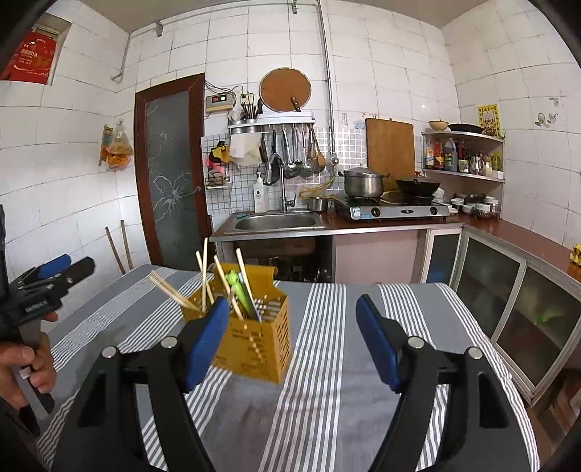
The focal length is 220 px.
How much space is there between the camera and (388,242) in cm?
118.3

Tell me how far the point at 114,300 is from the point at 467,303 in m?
1.83

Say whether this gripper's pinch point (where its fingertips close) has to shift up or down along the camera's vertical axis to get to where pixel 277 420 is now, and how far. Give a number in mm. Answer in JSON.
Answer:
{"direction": "down", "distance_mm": 212}

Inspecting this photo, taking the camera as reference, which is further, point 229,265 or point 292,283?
point 292,283

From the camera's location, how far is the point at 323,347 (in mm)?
368

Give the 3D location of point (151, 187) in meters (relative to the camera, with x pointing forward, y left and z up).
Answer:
(1.530, 1.128, 0.414)

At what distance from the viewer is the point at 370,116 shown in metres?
1.44

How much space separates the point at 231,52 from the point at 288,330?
73.31 inches

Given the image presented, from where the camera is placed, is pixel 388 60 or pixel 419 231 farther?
pixel 388 60

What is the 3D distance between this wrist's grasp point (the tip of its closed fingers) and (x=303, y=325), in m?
0.34

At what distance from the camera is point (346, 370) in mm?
309

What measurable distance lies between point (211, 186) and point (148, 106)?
0.99m

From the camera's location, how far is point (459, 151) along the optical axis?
1313mm

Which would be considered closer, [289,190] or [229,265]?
[229,265]

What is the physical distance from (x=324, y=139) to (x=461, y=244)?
3.925 ft

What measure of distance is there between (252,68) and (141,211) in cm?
144.8

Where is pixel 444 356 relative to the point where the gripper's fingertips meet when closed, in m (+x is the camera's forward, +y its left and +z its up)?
(-0.061, -0.064, -0.014)

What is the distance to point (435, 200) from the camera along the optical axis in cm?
134.6

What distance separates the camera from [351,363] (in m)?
0.32

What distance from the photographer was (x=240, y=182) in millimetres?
1549

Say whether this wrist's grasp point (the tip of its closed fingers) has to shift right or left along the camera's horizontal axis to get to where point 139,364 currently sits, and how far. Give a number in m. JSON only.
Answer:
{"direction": "left", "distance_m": 0.062}

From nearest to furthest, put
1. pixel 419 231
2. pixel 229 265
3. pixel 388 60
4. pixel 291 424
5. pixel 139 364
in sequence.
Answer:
pixel 139 364 < pixel 291 424 < pixel 229 265 < pixel 419 231 < pixel 388 60

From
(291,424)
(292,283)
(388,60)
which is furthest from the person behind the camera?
(388,60)

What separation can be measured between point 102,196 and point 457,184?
3.06 m

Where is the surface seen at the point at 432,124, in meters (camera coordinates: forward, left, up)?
(1.339, -1.123, 0.905)

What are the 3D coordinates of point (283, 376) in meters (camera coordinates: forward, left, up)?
(0.310, 0.012, -0.220)

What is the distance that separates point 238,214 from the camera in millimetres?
1506
